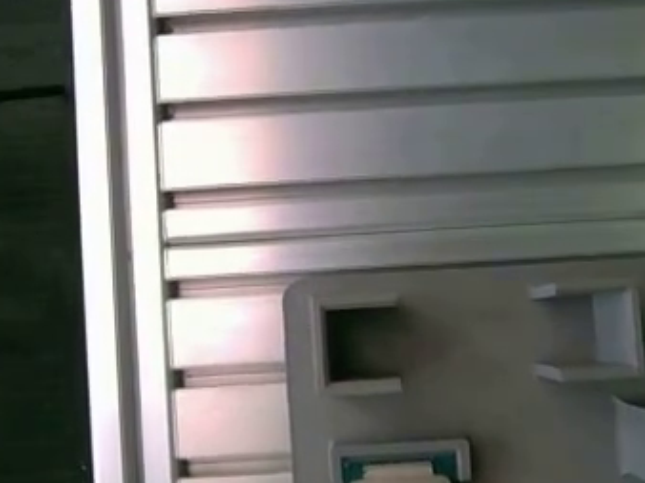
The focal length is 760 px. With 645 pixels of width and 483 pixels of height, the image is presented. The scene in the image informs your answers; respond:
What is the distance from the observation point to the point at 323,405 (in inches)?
12.80

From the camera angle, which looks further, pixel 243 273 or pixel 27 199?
pixel 27 199

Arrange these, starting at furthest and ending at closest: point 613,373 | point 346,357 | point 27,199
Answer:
point 27,199 → point 346,357 → point 613,373

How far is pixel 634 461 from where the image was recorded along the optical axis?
1.008 feet

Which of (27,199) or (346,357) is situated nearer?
(346,357)

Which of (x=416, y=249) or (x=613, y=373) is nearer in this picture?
(x=613, y=373)

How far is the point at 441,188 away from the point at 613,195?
7.7 centimetres

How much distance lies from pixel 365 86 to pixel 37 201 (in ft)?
3.17

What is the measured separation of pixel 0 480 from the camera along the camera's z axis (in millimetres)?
1147

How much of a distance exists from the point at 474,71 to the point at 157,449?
22.0 cm

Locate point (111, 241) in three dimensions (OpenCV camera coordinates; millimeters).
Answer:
(-94, 0, 340)

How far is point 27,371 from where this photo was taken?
3.821 ft

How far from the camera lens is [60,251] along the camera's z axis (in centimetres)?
118.4

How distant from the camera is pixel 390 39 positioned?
1.135ft

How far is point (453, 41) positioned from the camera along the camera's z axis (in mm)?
345

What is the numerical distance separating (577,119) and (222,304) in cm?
17.9

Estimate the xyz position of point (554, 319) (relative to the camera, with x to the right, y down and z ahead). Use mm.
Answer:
(101, 34, 326)

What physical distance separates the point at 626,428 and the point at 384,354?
108 millimetres

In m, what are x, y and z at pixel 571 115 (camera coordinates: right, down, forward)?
(0.112, -0.056, 0.341)

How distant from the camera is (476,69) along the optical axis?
343 millimetres

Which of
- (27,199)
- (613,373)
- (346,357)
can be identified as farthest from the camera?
(27,199)

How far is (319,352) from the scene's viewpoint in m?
0.29

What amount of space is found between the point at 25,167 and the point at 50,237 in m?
0.12
